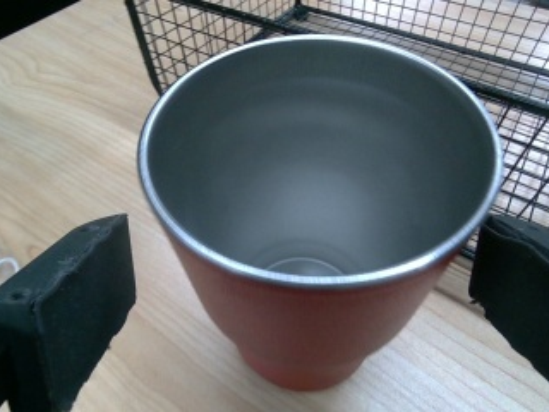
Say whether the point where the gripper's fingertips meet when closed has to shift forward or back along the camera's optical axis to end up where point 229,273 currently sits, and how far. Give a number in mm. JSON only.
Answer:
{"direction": "back", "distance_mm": 44}

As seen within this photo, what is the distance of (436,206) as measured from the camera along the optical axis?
0.371 feet

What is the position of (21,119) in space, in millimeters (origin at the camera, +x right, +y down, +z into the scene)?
(-214, -73, 310)

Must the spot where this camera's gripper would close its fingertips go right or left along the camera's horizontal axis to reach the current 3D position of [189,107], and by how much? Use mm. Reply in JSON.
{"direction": "left", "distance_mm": 33}

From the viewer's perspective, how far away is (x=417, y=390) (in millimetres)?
172

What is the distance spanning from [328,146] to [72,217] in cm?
18.9

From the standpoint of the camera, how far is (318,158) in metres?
0.143

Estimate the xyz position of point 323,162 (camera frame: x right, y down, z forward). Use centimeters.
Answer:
(1.9, -1.7, 14.3)

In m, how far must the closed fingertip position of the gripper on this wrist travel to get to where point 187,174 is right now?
0.039

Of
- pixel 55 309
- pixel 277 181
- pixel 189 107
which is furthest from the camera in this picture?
pixel 277 181

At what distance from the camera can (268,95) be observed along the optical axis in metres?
0.127

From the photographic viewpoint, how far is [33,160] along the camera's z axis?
0.279m

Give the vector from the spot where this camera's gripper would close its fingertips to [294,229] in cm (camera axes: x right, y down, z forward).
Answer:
(0.1, 0.3, 4.7)

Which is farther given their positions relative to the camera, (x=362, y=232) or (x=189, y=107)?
(x=362, y=232)

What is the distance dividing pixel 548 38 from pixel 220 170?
373 mm

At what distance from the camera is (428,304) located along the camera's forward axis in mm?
196

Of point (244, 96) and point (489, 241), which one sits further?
point (244, 96)

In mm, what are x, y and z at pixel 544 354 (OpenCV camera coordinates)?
(51, 28, 71)

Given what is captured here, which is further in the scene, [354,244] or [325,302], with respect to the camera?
[354,244]

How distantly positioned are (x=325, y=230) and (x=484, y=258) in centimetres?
7.9

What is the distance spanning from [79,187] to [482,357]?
0.867 feet

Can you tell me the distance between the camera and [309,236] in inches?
6.35

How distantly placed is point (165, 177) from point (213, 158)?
0.030 meters

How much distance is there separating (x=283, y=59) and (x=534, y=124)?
24.3 centimetres

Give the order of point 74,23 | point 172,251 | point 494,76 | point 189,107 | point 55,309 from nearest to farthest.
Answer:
point 55,309
point 189,107
point 172,251
point 494,76
point 74,23

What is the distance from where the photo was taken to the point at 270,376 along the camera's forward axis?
16.9 centimetres

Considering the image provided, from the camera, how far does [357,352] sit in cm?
9.4
